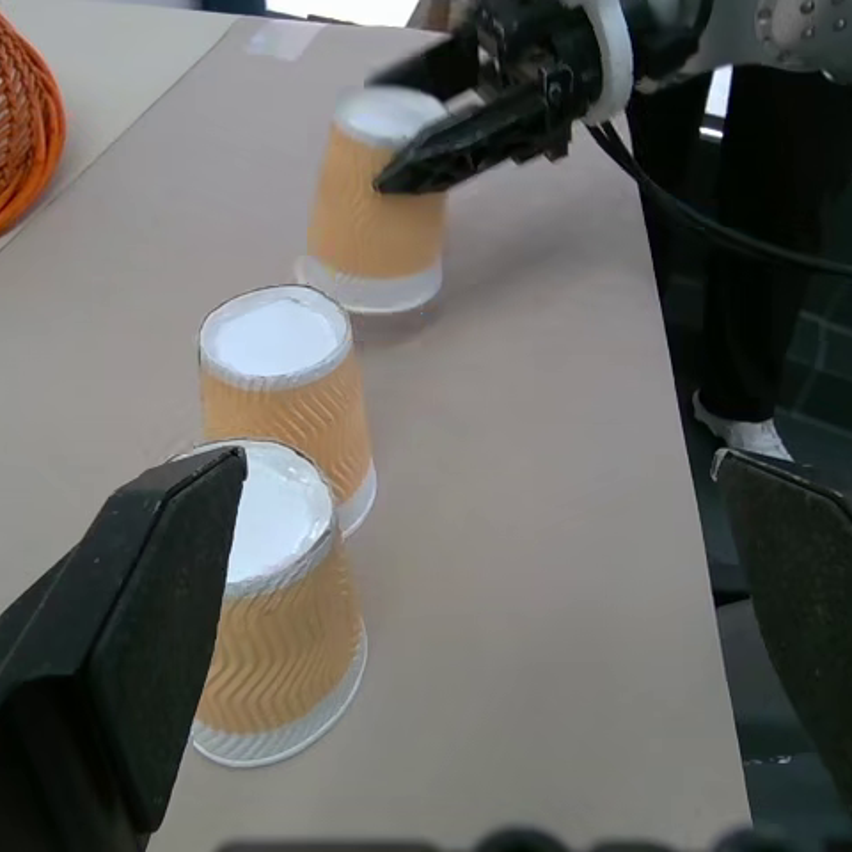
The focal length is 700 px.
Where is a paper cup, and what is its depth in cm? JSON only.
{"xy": [281, 377], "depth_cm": 22.3}
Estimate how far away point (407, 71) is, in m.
0.337
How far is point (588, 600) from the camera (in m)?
0.264
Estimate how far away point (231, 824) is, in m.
0.204
